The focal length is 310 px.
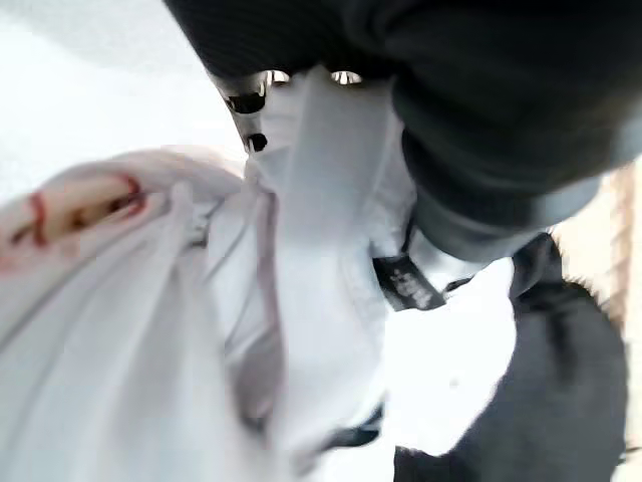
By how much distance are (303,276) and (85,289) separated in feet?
0.216

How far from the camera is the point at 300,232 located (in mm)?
85

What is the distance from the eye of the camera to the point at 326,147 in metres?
0.083

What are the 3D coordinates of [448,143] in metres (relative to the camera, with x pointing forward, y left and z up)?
(0.054, -0.021, 0.020)

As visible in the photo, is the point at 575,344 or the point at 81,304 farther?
the point at 575,344

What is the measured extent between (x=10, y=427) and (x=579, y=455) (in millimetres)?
243

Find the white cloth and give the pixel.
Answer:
(302, 302)

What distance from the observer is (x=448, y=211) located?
65 mm

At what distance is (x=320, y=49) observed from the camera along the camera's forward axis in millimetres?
66

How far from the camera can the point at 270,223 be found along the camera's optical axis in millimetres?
96

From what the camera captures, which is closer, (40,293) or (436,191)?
(436,191)

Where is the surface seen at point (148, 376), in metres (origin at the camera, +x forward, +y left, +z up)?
(0.085, 0.048, -0.031)

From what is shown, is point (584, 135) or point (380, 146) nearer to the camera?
point (584, 135)

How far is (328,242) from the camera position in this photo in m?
0.085

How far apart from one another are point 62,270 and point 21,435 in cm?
4.4

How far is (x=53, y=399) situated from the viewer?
0.260 feet

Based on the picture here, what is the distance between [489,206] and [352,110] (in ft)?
0.139

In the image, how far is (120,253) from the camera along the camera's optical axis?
0.098 m
